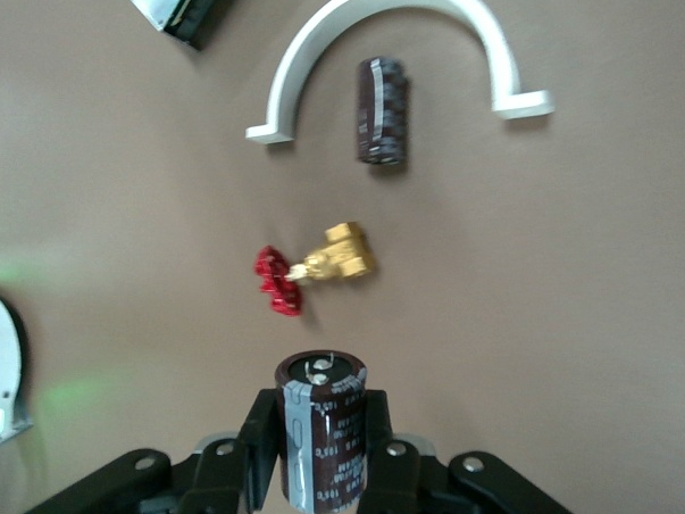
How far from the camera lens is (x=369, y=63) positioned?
27.6 centimetres

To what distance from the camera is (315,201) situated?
1.064 ft

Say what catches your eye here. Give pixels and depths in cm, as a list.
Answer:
- upright dark capacitor (323, 430): 13.0 cm
- red handle (278, 282): 29.5 cm

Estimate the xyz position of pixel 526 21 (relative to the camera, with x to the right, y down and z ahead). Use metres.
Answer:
(0.109, -0.140, 0.260)

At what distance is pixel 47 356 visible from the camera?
0.467 meters

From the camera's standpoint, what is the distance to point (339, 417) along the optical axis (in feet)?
0.429

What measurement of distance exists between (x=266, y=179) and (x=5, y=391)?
382 mm

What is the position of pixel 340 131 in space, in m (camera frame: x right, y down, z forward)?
(-0.002, -0.089, 0.314)

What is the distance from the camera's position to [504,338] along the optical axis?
0.270 meters

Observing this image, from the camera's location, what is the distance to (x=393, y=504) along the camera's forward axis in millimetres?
89

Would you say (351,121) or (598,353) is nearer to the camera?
(598,353)

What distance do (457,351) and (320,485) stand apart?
0.556 ft

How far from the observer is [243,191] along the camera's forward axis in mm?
352

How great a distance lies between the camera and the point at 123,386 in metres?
0.419

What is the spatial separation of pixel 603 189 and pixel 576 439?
146 mm

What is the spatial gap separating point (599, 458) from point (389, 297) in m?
0.156

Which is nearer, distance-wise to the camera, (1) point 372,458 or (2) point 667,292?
(1) point 372,458
